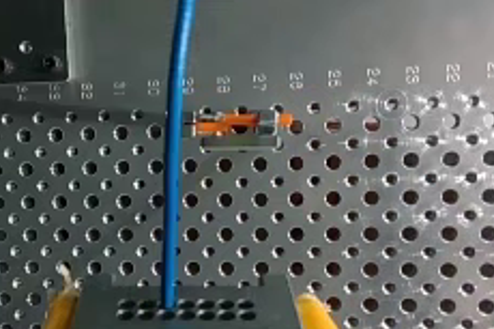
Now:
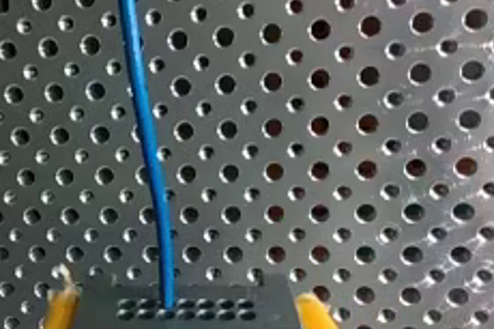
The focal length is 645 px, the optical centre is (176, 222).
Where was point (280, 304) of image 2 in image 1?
on the gripper
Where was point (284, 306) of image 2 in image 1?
on the gripper
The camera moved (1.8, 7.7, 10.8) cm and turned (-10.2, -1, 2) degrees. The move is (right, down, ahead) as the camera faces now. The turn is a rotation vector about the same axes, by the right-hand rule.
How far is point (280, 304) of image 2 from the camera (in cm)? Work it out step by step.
In image 1: it moves with the camera, so can't triangulate
Depth: about 11.7 cm
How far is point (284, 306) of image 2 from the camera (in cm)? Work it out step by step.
In image 1: it moves with the camera, so can't triangulate
Depth: about 11.6 cm
